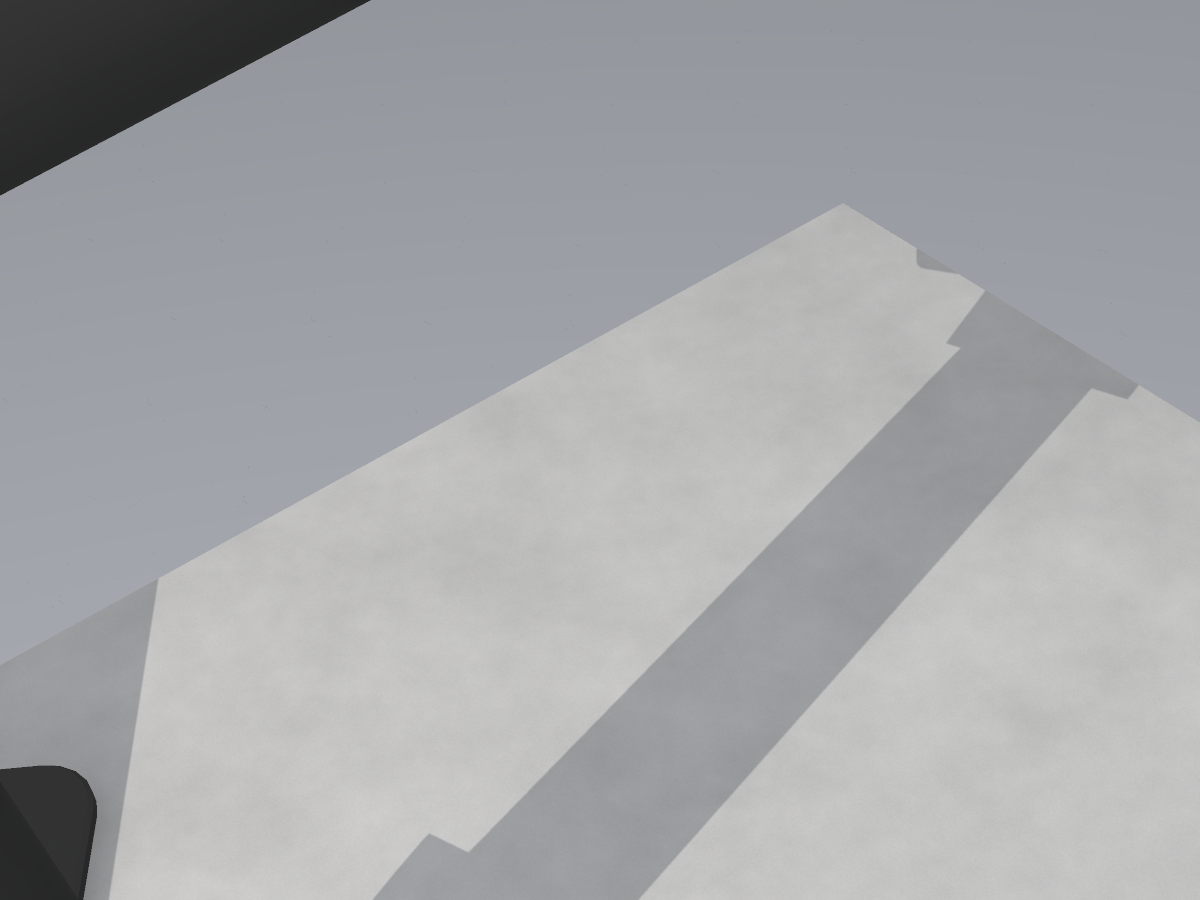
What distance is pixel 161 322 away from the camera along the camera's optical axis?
8.055 ft

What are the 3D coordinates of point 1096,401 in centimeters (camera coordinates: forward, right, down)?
(100.2, 24.2, -2.4)

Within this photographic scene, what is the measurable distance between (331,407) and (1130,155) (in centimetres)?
103.3

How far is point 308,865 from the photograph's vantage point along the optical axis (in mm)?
835

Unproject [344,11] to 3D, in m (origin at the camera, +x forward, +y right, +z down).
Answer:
(0.479, -0.059, -0.102)

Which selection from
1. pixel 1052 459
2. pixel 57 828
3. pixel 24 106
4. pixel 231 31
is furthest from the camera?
pixel 1052 459

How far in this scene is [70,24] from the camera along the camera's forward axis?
0.407 meters

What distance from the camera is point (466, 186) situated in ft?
8.573

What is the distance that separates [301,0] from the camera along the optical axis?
456mm

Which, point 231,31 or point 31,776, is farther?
point 31,776

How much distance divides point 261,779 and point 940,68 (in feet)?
6.727

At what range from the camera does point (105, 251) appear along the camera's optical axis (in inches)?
101.33

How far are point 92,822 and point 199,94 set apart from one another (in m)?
2.110

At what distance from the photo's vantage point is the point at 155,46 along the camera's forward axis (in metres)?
0.424

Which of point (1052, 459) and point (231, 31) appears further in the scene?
point (1052, 459)

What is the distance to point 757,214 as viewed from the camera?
2.516 m

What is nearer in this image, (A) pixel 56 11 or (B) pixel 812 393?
(A) pixel 56 11

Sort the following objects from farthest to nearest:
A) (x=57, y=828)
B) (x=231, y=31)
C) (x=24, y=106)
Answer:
(x=57, y=828) → (x=231, y=31) → (x=24, y=106)

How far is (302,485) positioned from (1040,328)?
1.295 metres

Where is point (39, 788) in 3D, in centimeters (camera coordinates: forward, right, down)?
(86.4, -23.5, 14.2)

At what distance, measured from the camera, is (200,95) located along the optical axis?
2831 mm

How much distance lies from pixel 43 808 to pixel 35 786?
0.044ft

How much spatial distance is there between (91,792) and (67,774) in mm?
15
